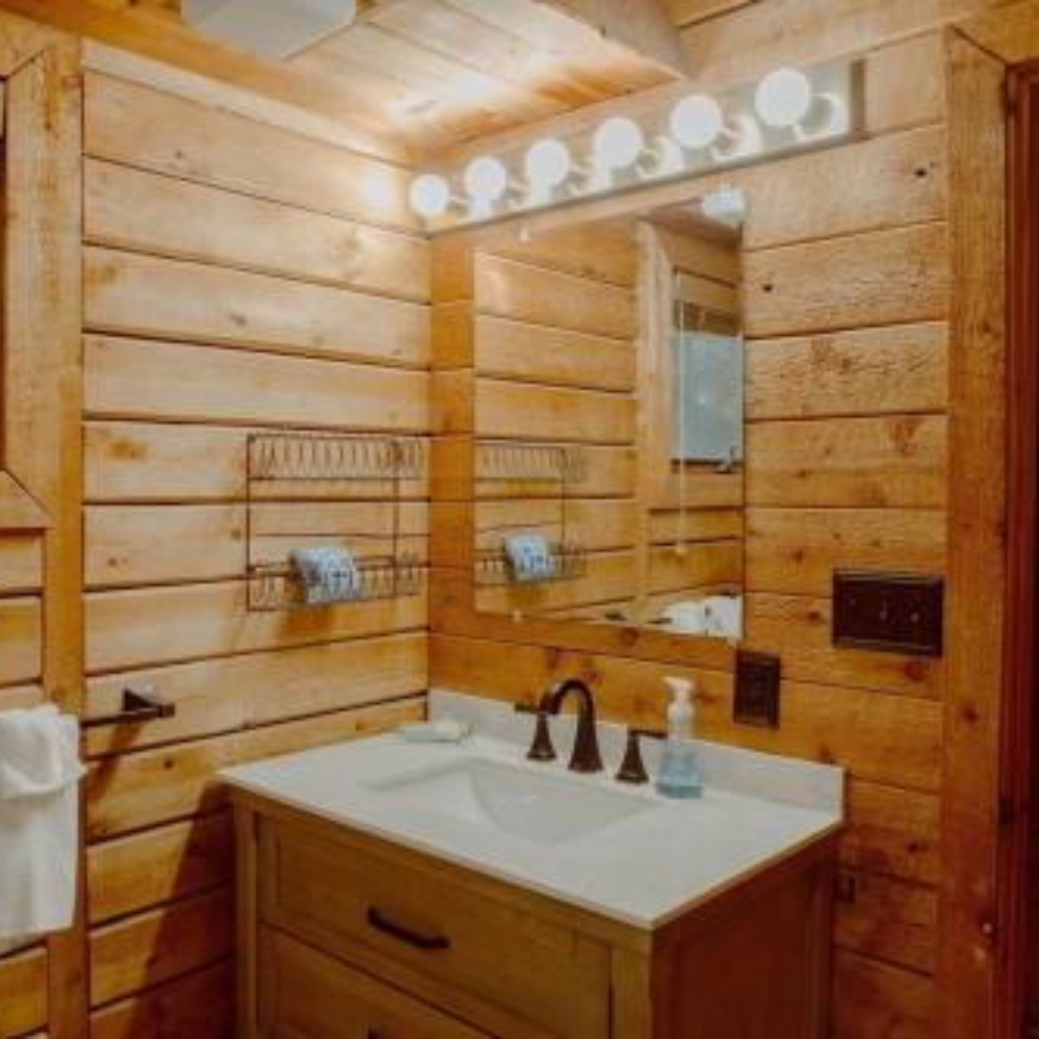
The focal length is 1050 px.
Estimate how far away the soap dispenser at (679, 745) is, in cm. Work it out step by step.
Endpoints: (690, 679), (678, 798)
Physical span ~ 20.6 cm
Span in pixels = sqrt((690 - 678)**2 + (798 - 679)**2) = 120 px
Depth = focal length * physical span / span in pixels = 1050 * 20.6 / 120 = 180.2 cm
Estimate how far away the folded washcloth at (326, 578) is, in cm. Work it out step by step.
Endpoints: (293, 574), (361, 574)
Physical span ~ 13.4 cm
Span in pixels = 361 - 293 = 68 px
Depth = focal length * physical span / span in pixels = 1050 * 13.4 / 68 = 206.9 cm
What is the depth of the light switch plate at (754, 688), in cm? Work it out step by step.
Endpoints: (759, 650), (755, 726)
Physical span ~ 13.1 cm
Span in pixels = sqrt((759 - 755)**2 + (726 - 650)**2) = 76 px
Depth = focal length * physical span / span in pixels = 1050 * 13.1 / 76 = 181.0 cm
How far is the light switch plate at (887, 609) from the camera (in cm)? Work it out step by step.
Endpoints: (830, 614), (943, 614)
Physical span ~ 17.6 cm
Span in pixels = 943 - 830 = 113 px
Depth = focal length * physical span / span in pixels = 1050 * 17.6 / 113 = 163.5 cm
